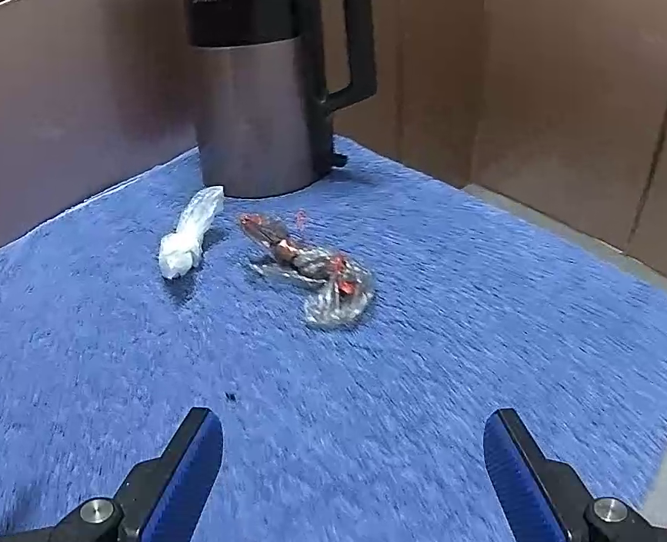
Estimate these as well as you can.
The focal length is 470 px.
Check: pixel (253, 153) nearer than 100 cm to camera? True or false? true
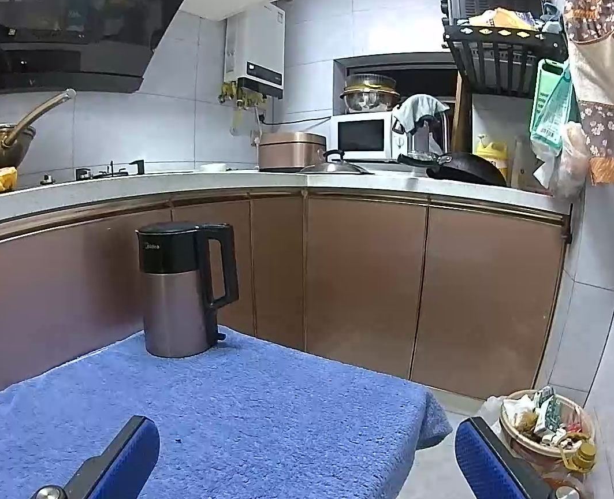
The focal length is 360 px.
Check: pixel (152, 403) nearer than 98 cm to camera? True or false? true
